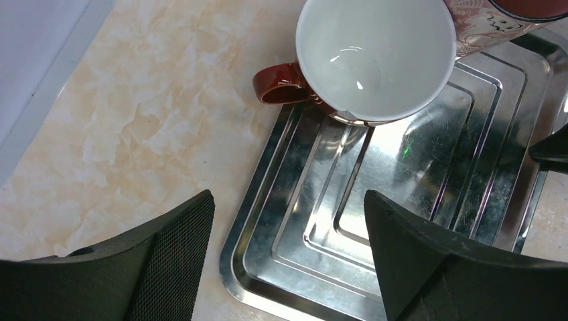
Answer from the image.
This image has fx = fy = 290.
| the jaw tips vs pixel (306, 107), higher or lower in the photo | lower |
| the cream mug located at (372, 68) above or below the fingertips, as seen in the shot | above |
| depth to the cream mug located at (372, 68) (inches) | 9.7 |
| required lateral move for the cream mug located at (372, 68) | right |
